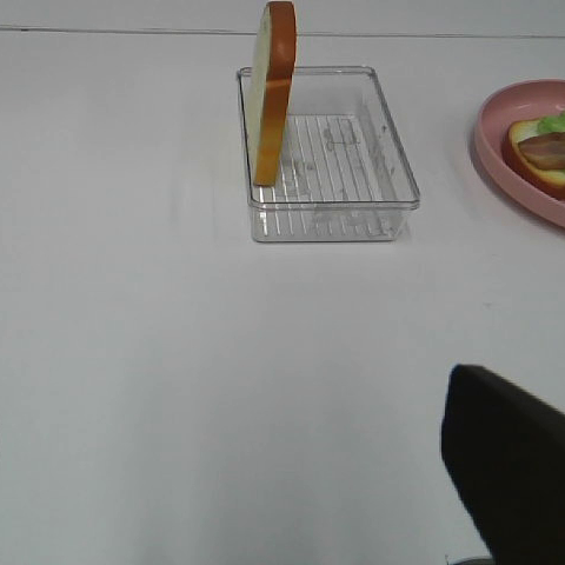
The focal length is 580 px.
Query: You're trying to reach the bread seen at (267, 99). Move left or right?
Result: Right
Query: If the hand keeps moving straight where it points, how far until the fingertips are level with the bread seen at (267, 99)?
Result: 0.371 m
